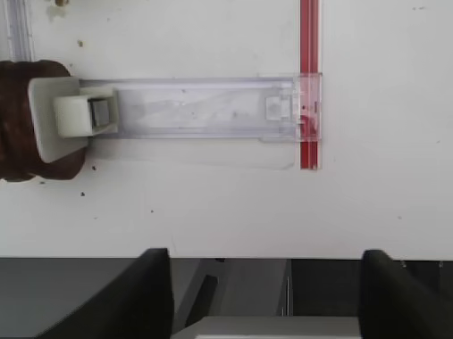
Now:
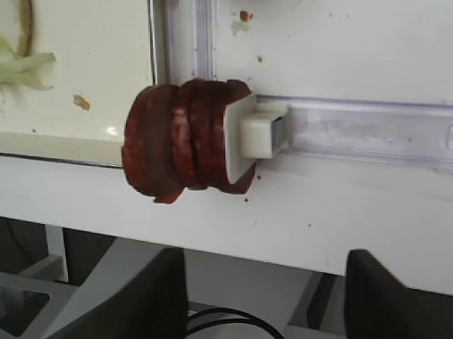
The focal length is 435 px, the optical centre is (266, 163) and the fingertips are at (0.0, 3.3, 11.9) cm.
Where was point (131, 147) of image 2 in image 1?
out of view
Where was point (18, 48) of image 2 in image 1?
out of view
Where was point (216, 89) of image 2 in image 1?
[26, 69]
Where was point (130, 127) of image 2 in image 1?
out of view
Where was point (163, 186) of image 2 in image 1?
out of view
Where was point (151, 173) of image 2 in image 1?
out of view
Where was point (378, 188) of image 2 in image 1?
[212, 164]
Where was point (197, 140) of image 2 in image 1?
[6, 120]
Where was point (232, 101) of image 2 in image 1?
[40, 77]
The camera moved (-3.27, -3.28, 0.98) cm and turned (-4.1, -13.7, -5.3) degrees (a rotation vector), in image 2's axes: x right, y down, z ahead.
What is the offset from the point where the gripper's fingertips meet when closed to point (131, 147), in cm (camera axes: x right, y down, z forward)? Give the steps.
Same point in image 1: out of view, so can't triangulate
Depth ≈ 19.8 cm
Right of the camera = (x - centre x) * depth / focal length = (131 - 266) * 19.8 / 435 = -6.1 cm
Down from the camera = (y - centre y) * depth / focal length = (147 - 163) * 19.8 / 435 = -0.7 cm
Offset = (right, down, depth) - fingertips = (-6.1, -0.7, 19.8) - (0.0, 3.3, 11.9) = (-6.1, -4.0, 7.9) cm
Between the fingers? no
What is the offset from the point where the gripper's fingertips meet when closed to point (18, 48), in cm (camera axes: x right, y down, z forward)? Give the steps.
Same point in image 1: out of view, so can't triangulate
Depth ≈ 28.3 cm
Right of the camera ≈ -16.0 cm
Down from the camera ≈ -7.4 cm
Offset = (right, down, depth) - fingertips = (-16.0, -7.4, 28.3) - (0.0, 3.3, 11.9) = (-16.0, -10.7, 16.4) cm
Between the fingers? no
